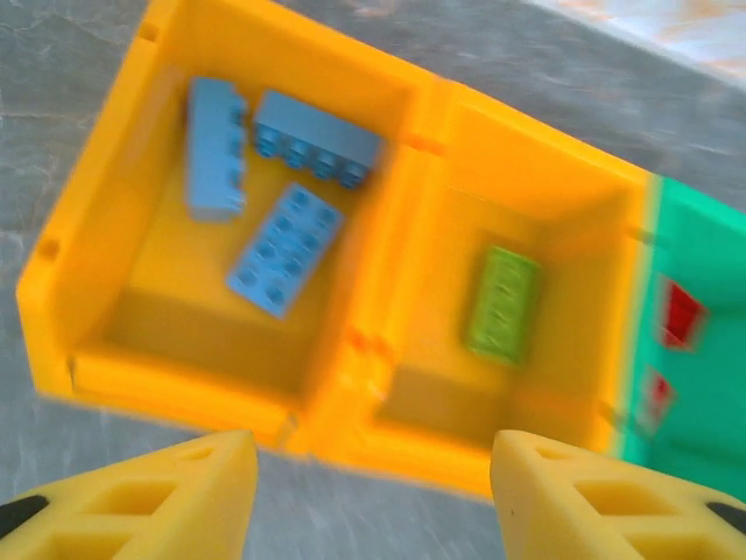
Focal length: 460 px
> Which is closer to the hand's fingertips, the orange bin at [99, 245] or the green bin at [698, 267]? Reply in plain English.
It's the orange bin that's closer.
